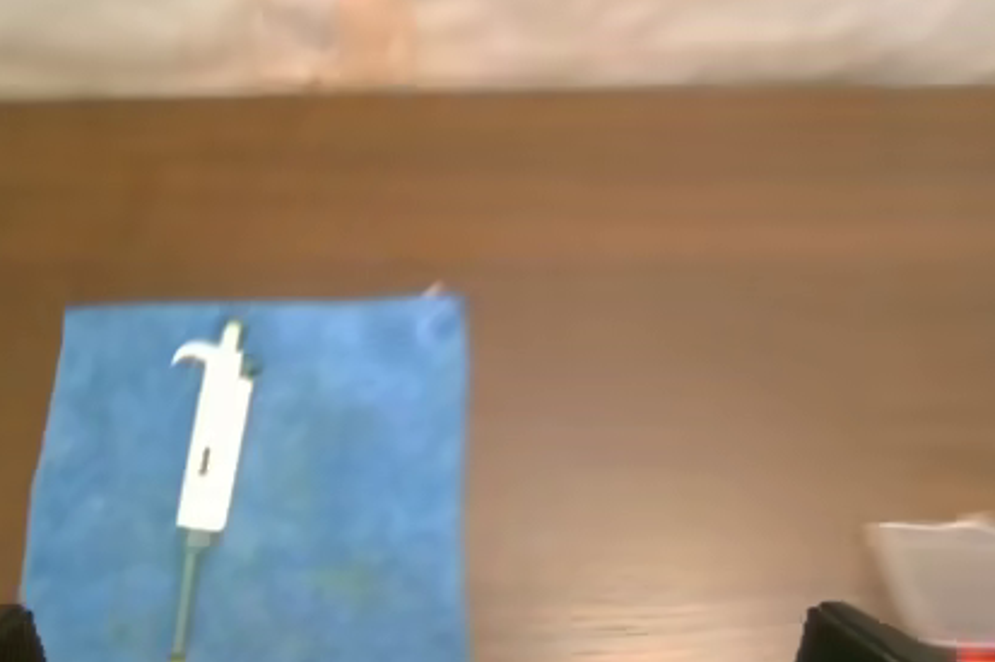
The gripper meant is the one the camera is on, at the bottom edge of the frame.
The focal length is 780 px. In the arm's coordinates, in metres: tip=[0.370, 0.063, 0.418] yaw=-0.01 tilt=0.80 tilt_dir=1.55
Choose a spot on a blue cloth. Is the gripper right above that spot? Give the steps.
Blue cloth: pixel (348, 554)
Where the gripper would land: (429, 640)
Offset right in the picture ~ -0.055 m
Offset up in the picture ~ 0.051 m
Picture right, in the arm's axes = (cos(yaw), sin(yaw)) = (cos(-0.01), sin(-0.01)) = (1.000, -0.010)
Picture up, in the arm's axes = (-sin(yaw), cos(yaw)) = (0.010, 1.000)
Move = offset right * picture right + offset up * picture up = -0.055 * (1.000, -0.010) + 0.051 * (0.010, 1.000) = (-0.054, 0.052) m
Target = tip + move = (0.370, 0.063) + (-0.054, 0.052) = (0.316, 0.115) m
Length of the move = sqrt((-0.054)**2 + 0.052**2) = 0.075 m
Lined up (within 0.02 m)? 0.075 >= 0.02, so no
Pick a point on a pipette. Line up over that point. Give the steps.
Pipette: pixel (210, 448)
Where the gripper would land: (429, 640)
Offset right in the picture ~ -0.148 m
Offset up in the picture ~ 0.116 m
Picture right, in the arm's axes = (cos(yaw), sin(yaw)) = (cos(-0.01), sin(-0.01)) = (1.000, -0.010)
Picture up, in the arm's axes = (-sin(yaw), cos(yaw)) = (0.010, 1.000)
Move = offset right * picture right + offset up * picture up = -0.148 * (1.000, -0.010) + 0.116 * (0.010, 1.000) = (-0.147, 0.117) m
Target = tip + move = (0.370, 0.063) + (-0.147, 0.117) = (0.223, 0.180) m
Length of the move = sqrt((-0.147)**2 + 0.117**2) = 0.188 m
Lined up before moving (within 0.02 m)? 0.188 >= 0.02, so no
